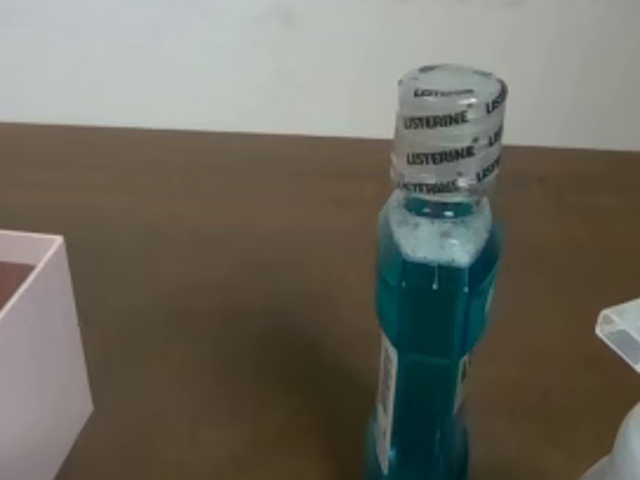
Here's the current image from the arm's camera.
what is distance between the point at (608, 132) and the blue mouthwash bottle at (434, 387)
Use mm. Reply in plain English. It's about 430 millimetres.
what is distance between the point at (387, 45) and the point at (516, 462)
Use mm. Reply in plain English. It's about 349 millimetres.
what is distance between the point at (549, 109) and the point at (638, 394)
Use mm. Reply in plain English. It's about 288 millimetres.
